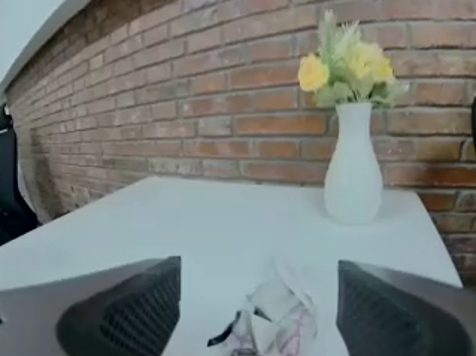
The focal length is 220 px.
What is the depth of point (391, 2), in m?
0.381
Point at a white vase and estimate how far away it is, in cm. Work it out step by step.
Location: (352, 179)
Edges: (330, 163), (378, 163)
Size in the image = 378 - 330 = 48 px
Physical size ≈ 8.1 cm
Depth = focal length × physical size / size in the image = 220 × 8.1 / 48 = 37.1 cm
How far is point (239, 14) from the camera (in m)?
0.517
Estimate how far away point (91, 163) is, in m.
0.976
